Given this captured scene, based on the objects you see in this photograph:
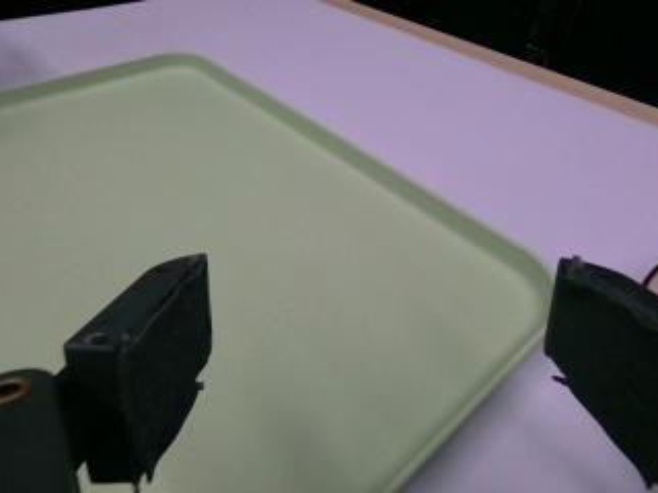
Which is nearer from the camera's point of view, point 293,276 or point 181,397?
point 181,397

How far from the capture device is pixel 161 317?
0.072 m

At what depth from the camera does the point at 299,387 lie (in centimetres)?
17.6

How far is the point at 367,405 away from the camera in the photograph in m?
0.171

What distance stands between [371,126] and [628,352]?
0.921 feet

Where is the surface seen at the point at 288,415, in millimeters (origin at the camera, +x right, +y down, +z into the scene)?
(-15, 64, 168)

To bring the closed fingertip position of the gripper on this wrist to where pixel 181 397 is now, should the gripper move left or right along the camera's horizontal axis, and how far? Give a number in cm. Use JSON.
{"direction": "left", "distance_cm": 3.6}

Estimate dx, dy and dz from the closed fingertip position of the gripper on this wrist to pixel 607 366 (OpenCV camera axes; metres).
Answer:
(0.039, 0.015, -0.035)

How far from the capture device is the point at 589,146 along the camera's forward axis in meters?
0.315

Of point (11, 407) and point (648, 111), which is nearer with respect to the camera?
point (11, 407)

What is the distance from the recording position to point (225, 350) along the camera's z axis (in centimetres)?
18.9

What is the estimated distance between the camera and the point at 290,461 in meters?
0.156

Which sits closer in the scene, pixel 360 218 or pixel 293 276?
pixel 293 276

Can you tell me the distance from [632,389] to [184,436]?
14.3cm

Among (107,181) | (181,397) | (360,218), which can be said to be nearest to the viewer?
(181,397)

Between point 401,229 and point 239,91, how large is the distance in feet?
0.633

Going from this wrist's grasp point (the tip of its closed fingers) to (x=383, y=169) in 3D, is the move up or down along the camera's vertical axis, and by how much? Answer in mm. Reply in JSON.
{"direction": "up", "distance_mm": 53}

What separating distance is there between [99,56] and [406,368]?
416 millimetres

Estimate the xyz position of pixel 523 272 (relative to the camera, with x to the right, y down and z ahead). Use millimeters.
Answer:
(95, 13, 218)

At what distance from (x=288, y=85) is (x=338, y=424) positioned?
11.82 inches

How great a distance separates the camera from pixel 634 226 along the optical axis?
253 mm

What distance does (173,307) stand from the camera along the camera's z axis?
0.249 feet

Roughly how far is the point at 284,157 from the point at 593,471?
229 mm

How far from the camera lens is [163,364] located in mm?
72

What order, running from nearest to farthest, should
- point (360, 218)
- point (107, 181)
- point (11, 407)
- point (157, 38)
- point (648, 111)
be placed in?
point (11, 407) < point (360, 218) < point (107, 181) < point (648, 111) < point (157, 38)

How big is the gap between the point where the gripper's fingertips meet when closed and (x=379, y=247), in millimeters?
122

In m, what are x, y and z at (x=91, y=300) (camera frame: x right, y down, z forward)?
(-0.110, 0.025, 0.208)
